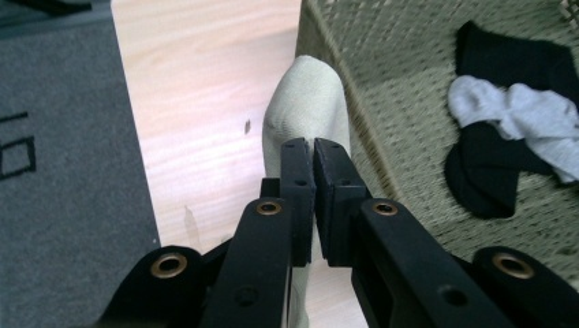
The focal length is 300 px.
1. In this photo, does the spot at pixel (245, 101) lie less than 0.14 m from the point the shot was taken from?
No.
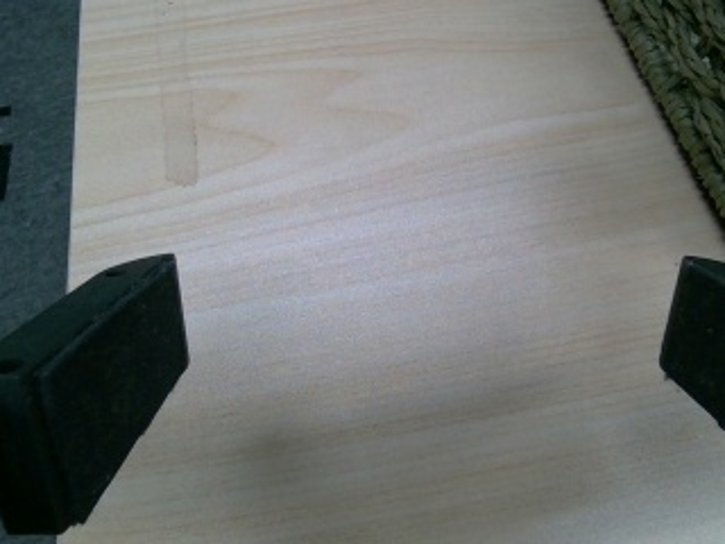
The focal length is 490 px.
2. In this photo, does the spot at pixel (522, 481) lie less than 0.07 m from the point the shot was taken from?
No.
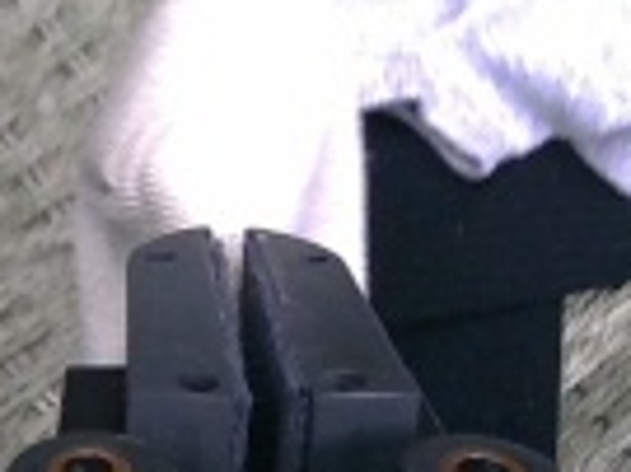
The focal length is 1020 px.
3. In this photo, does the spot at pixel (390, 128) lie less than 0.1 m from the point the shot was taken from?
No.
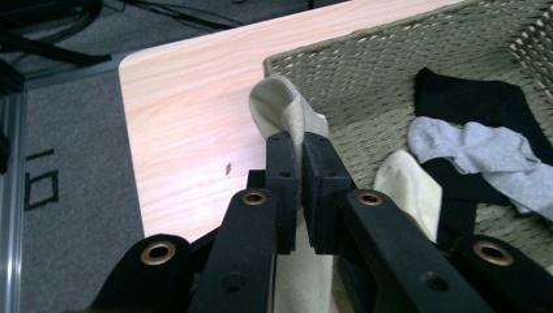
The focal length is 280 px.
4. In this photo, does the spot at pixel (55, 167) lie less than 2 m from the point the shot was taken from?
Yes.
